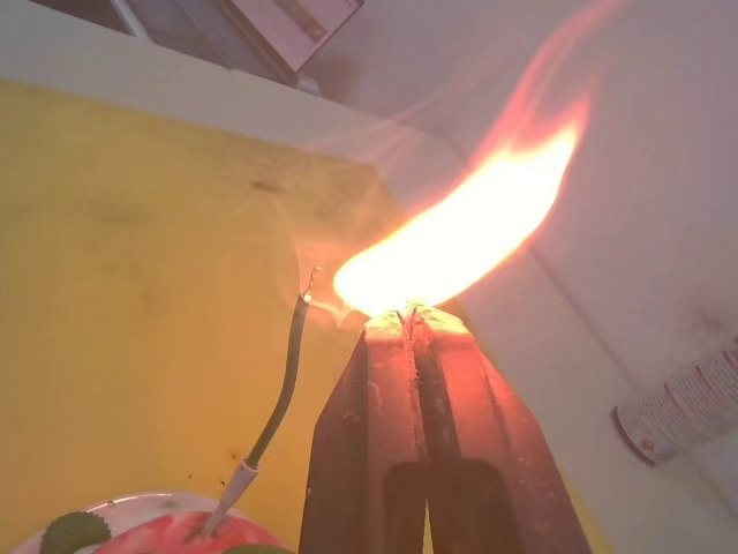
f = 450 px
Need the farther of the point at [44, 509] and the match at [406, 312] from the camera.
point at [44, 509]
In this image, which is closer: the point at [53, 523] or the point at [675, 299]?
point at [53, 523]
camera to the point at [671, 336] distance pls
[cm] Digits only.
51.6
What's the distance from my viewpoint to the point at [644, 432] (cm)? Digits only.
42.6
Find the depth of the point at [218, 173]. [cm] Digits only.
36.0
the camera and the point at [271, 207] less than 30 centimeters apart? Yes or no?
no
